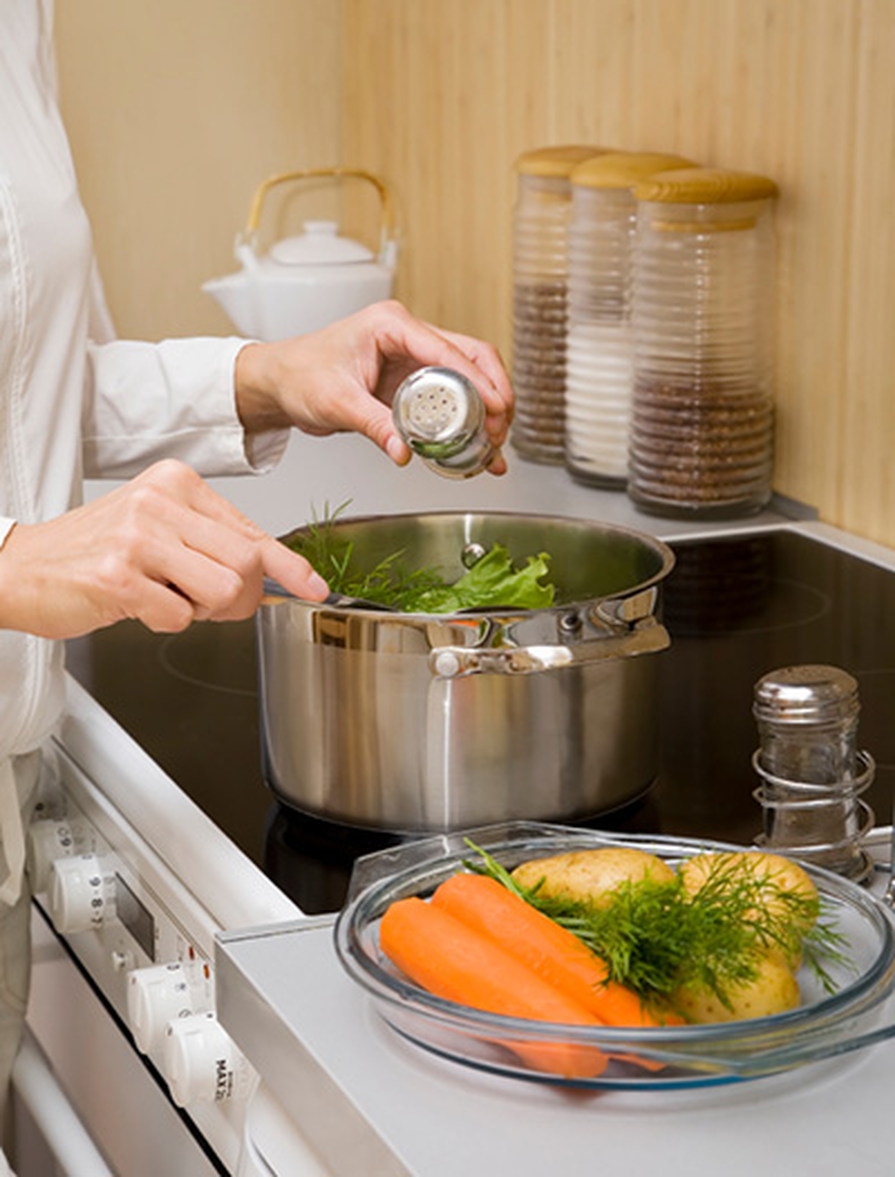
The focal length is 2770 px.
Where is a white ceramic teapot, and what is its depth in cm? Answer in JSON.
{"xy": [305, 269], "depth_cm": 274.2}
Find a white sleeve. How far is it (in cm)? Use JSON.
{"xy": [168, 410], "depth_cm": 187.3}
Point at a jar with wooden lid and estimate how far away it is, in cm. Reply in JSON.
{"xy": [701, 343], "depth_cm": 214.3}
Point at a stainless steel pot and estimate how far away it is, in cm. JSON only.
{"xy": [468, 683], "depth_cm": 149.6}
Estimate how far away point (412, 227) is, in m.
2.86
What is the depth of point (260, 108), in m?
2.89
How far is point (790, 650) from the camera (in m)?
1.87
